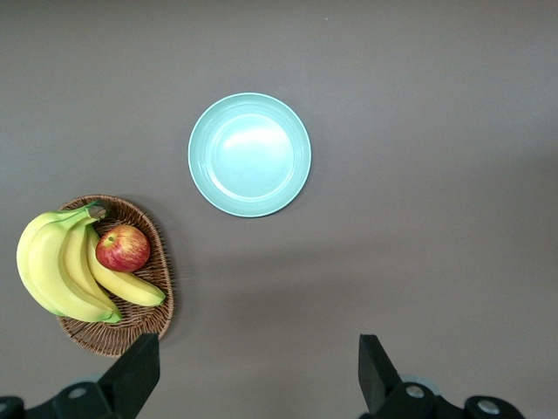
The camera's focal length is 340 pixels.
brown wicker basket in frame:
Yes.
